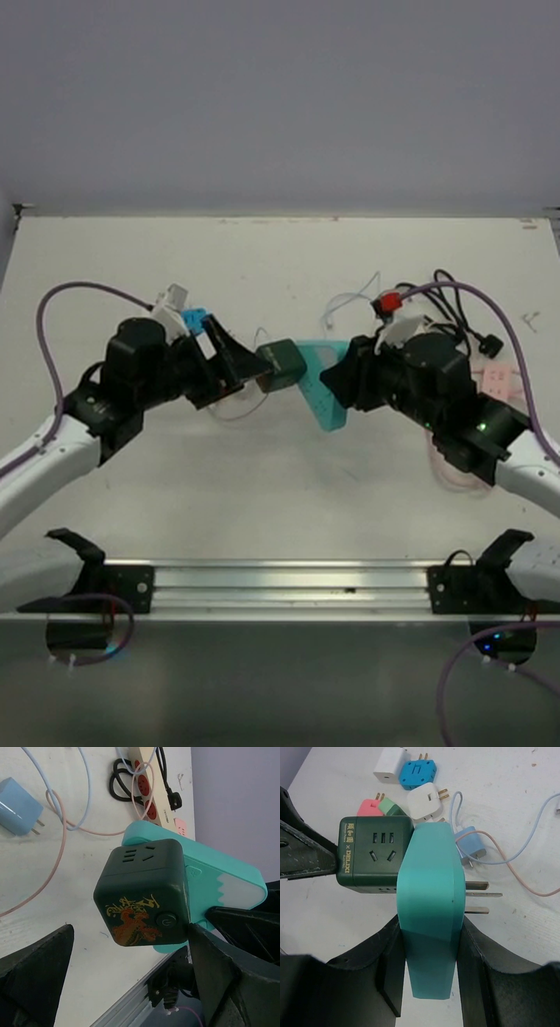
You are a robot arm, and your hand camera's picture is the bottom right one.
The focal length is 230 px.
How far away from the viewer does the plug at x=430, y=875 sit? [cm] roughly 10.3 centimeters
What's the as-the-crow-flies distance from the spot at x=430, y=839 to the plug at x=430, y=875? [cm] roughly 5.6 centimeters
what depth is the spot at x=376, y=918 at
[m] roughly 0.397 meters
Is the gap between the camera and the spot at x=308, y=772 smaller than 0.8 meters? yes
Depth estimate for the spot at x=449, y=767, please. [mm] roughly 413 millimeters
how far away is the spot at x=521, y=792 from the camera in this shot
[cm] roughly 34.4 centimeters
